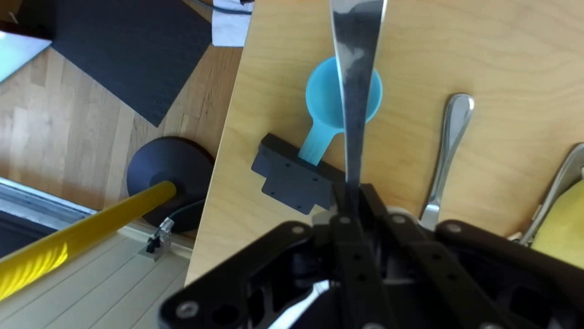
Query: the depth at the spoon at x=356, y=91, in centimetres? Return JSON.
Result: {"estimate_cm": 16.2}
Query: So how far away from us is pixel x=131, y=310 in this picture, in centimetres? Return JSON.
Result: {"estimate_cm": 90.0}
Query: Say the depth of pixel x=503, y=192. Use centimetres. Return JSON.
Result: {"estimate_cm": 35.3}
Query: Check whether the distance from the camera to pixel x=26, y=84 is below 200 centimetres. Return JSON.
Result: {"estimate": true}
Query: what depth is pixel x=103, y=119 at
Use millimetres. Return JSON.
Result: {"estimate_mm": 1223}
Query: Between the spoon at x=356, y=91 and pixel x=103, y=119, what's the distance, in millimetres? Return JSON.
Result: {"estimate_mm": 1293}
